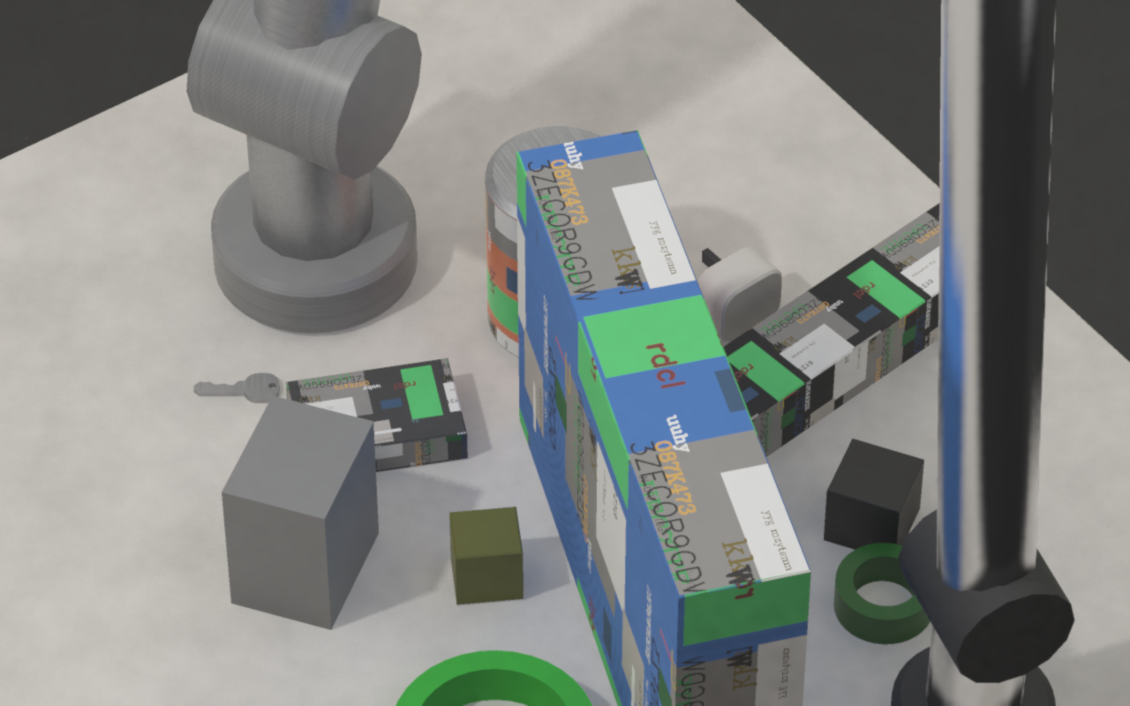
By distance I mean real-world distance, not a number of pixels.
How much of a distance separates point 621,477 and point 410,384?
0.266m

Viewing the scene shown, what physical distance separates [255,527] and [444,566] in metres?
0.114

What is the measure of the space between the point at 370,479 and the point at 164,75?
5.260ft

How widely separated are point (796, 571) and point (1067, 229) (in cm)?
170.0

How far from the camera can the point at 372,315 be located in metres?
2.280

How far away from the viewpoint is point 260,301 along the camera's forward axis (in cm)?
226.8

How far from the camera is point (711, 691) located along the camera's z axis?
1.960 m

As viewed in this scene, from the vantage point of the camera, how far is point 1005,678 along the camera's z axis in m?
2.010

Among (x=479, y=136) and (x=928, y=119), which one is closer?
(x=479, y=136)

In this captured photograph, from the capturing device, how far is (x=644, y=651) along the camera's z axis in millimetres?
2010

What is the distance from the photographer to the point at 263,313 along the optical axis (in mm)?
2274

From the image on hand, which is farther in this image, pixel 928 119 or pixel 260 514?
pixel 928 119

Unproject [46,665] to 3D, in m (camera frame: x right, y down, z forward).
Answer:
(-0.254, 0.153, 2.127)

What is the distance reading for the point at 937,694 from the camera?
2.049 metres

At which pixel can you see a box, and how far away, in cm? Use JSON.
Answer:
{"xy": [649, 442], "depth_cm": 196.8}

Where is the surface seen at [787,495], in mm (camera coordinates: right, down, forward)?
(113, 72, 2203)

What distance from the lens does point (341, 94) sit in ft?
7.091

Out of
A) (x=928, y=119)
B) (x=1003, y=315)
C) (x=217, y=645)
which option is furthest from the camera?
(x=928, y=119)
